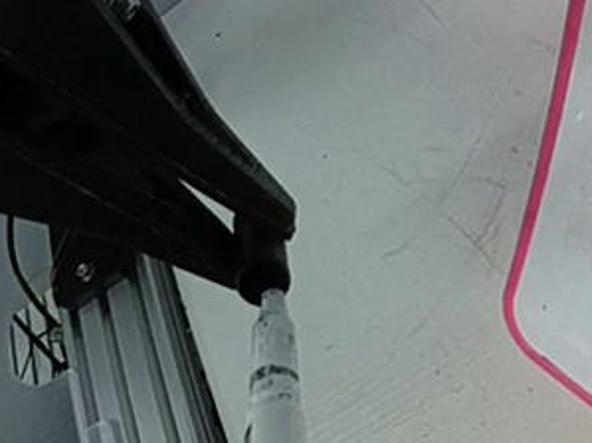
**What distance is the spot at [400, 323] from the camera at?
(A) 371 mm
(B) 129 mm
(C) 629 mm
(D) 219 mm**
(A)

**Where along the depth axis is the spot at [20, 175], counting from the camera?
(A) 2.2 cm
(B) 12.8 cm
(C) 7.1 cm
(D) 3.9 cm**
(B)

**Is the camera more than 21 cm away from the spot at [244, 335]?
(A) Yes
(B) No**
(A)

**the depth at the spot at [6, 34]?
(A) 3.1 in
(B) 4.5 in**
(B)

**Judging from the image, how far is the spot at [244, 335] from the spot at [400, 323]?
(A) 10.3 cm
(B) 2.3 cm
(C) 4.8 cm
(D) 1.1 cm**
(A)

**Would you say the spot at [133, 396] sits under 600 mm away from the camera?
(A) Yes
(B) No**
(A)

